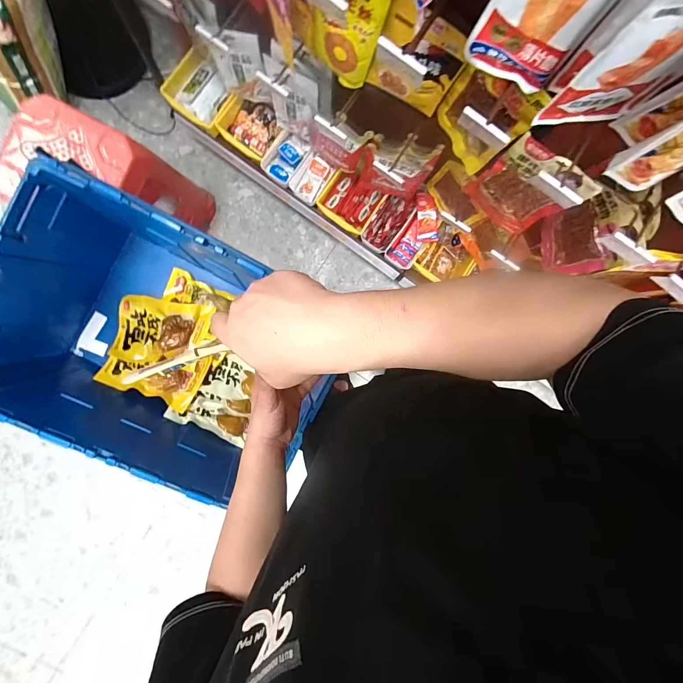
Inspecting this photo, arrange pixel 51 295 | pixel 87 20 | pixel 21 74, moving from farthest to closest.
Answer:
1. pixel 87 20
2. pixel 21 74
3. pixel 51 295

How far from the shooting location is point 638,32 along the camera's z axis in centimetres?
39.3

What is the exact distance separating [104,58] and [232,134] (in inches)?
26.30

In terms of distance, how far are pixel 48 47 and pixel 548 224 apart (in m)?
1.55

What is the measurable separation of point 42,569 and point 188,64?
188.8cm

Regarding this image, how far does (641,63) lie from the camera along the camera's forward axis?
0.45 metres

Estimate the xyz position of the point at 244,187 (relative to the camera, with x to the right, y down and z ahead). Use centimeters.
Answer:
(-37.1, -59.1, 134.3)

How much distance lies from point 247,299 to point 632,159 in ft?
1.96

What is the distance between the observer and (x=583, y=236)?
72.3cm

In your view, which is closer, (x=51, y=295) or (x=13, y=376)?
(x=13, y=376)

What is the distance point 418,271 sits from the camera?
116.4 cm

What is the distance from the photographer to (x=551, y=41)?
1.591 ft

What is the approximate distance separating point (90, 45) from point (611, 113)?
1.65 m

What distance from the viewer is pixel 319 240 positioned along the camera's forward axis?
137.3 centimetres

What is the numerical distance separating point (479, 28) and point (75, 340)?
1025mm

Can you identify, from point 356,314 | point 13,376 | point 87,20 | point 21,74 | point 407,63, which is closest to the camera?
point 356,314

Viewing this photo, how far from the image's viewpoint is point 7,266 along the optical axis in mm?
618

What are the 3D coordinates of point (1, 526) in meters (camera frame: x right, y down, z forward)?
(-1.281, 0.695, 1.317)

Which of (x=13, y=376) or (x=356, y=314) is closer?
(x=356, y=314)

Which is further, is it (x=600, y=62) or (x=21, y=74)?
(x=21, y=74)

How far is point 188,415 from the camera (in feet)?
2.65

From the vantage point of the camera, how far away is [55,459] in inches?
51.97

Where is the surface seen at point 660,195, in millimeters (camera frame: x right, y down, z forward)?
(550, -252, 602)
